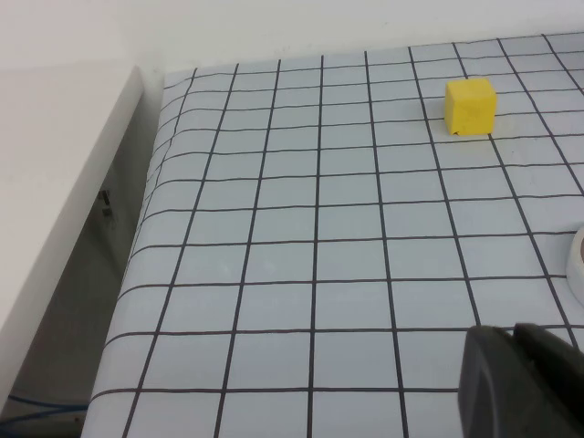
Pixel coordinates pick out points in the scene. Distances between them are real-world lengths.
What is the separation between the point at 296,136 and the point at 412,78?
15.7cm

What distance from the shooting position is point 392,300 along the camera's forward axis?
1.129 ft

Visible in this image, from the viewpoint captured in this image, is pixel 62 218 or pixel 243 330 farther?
pixel 62 218

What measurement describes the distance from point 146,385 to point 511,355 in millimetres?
254

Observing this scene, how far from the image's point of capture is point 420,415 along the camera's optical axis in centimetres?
28.4

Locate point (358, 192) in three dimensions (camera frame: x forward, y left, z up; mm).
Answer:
(432, -50, 24)

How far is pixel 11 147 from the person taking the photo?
522mm

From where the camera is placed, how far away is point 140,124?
2.276 ft

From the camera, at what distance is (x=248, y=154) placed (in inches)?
19.25

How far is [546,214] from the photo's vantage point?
0.393 metres

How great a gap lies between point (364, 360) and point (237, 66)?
1.407 ft

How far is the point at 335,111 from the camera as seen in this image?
0.537m

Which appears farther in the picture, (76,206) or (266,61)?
(266,61)

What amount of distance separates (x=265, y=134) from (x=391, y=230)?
0.581 feet

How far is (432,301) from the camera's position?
34.1 cm

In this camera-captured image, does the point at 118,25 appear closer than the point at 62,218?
No

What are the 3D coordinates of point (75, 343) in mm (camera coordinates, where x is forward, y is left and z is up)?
(595, 232, -127)
